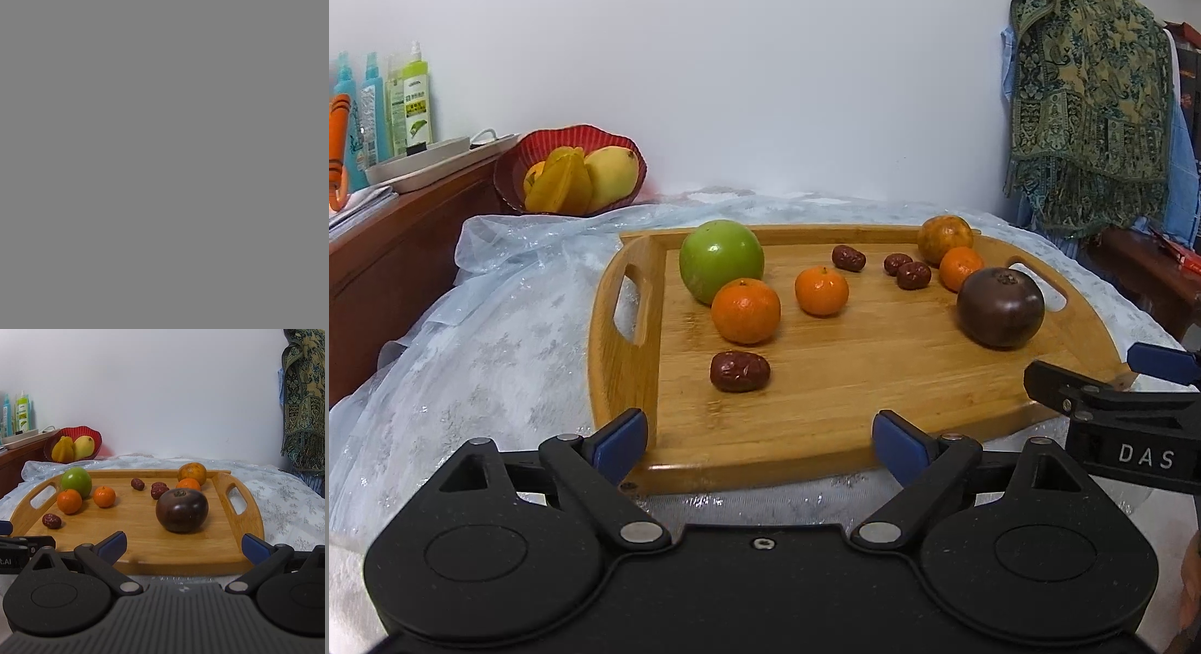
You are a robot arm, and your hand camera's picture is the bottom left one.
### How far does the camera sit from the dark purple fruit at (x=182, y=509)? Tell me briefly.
Roughly 207 mm from the viewpoint.

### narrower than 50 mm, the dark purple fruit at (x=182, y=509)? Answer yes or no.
No.

